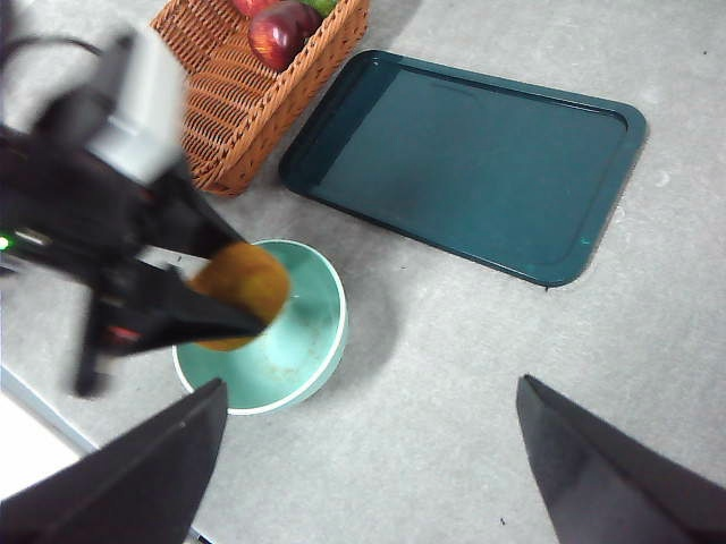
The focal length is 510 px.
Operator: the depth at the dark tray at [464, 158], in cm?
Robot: roughly 41.5 cm
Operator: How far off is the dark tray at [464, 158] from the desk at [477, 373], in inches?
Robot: roughly 7.0 in
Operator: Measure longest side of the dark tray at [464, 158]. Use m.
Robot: roughly 0.269 m
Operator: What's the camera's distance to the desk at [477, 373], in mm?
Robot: roughly 340 mm
